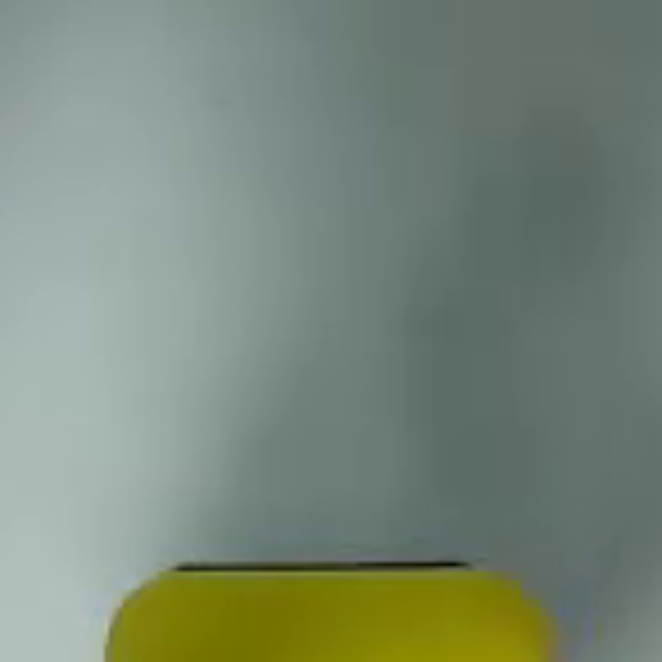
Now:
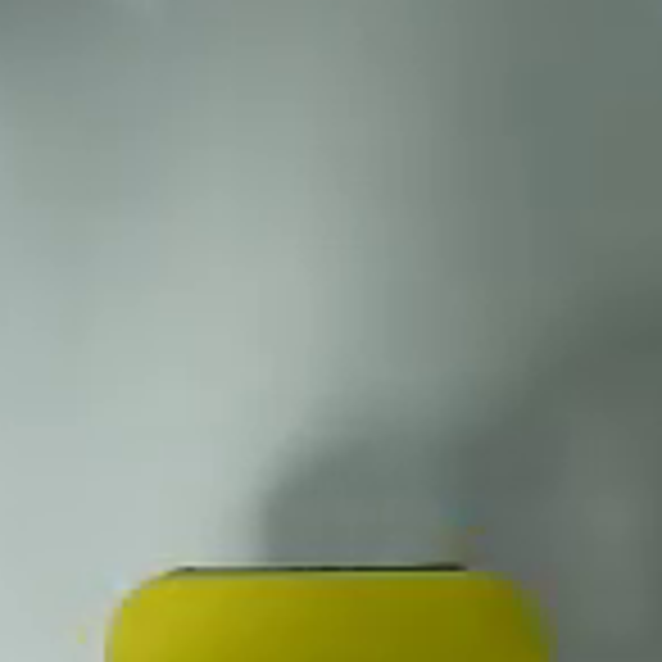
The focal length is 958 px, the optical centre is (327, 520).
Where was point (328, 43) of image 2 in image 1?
out of view
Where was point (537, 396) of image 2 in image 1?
out of view
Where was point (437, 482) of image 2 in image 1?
out of view
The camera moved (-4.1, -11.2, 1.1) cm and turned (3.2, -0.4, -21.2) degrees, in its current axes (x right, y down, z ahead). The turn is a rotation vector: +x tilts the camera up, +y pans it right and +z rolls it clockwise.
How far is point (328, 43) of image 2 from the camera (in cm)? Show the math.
Same point in image 1: out of view, so can't triangulate
Estimated depth ≈ 17.1 cm
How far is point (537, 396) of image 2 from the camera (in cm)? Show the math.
Same point in image 1: out of view, so can't triangulate
Estimated depth ≈ 16.7 cm
